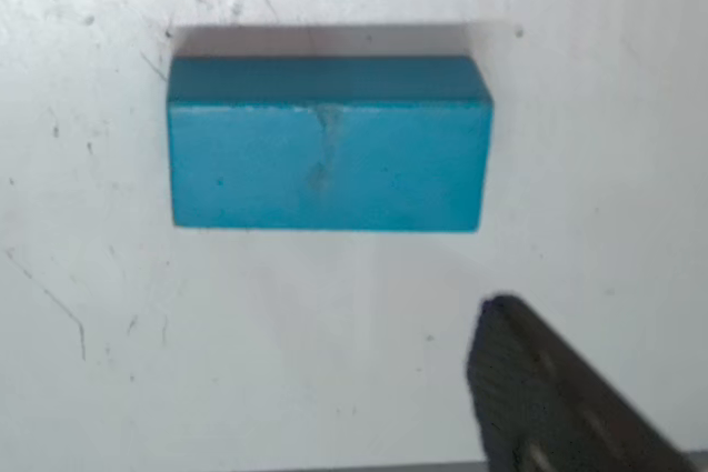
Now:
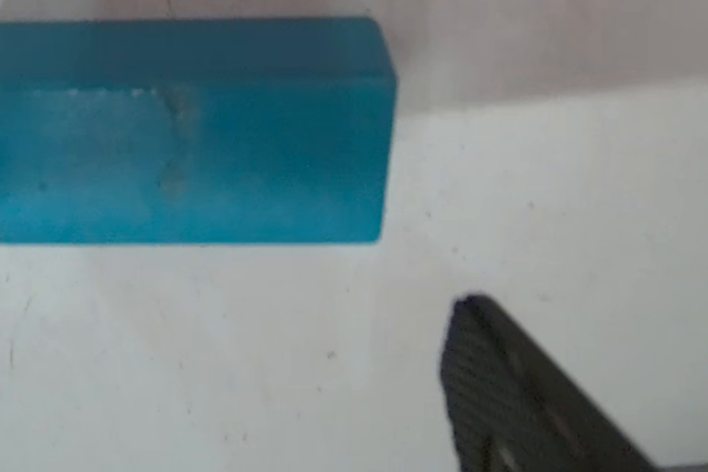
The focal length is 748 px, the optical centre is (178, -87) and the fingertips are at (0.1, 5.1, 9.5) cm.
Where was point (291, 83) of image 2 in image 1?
[411, 106]
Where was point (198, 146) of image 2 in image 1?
[341, 152]
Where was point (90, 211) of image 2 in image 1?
[254, 202]
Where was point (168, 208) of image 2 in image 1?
[315, 201]
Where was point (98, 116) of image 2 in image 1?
[267, 127]
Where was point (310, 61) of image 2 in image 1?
[425, 89]
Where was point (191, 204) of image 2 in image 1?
[333, 199]
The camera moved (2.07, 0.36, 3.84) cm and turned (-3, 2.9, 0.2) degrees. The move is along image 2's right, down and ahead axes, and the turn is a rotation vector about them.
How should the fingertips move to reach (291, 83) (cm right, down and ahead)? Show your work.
Match in image 1: (411, 106)
Lens distortion: small
With the camera's turn undone = (411, 106) rotated by (3, -2.9, -0.2) degrees = (368, 62)
Disparity in x = 368 − 291 = 77 px
Pixels from centre = 368 − 178 = 190 px
Depth = (focal length × move right − pixels from centre × move ahead) / disparity = (748 × 2.07 − 190 × 3.84) / 77 = (1548.36 − 729.6) / 77 = 818.76 / 77 = 10.6 cm
Right of the camera = (x − centre x) × depth / focal length = (291 − 178) × 10.6 / 748 = 1.6 cm
Down from the camera = (y − centre y) × depth / focal length = (83 − (-87)) × 10.6 / 748 = 2.4 cm
From the fingertips = (right, down, depth) − fingertips = (1.6, 2.4, 10.6) − (0.1, 5.1, 9.5) = (1.5, -2.7, 1.1) cm
Is that point where the fingertips would close? no
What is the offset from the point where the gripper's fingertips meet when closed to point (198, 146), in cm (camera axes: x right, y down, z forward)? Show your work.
Match in image 1: (341, 152)
Lens distortion: small
With the camera's turn undone = (341, 152) rotated by (3, -2.9, -0.2) degrees = (300, 107)
Disparity in x = 300 − 198 = 102 px
Pixels from centre = 300 − 178 = 122 px
Depth = (focal length × move right − pixels from centre × move ahead) / disparity = (748 × 2.07 − 122 × 3.84) / 102 = (1548.36 − 468.48) / 102 = 1079.88 / 102 = 10.6 cm
Right of the camera ≈ 0.3 cm
Down from the camera ≈ 3.1 cm
From the fingertips = (right, down, depth) − fingertips = (0.3, 3.1, 10.6) − (0.1, 5.1, 9.5) = (0.2, -2.0, 1.1) cm
Is that point where the fingertips would close? no
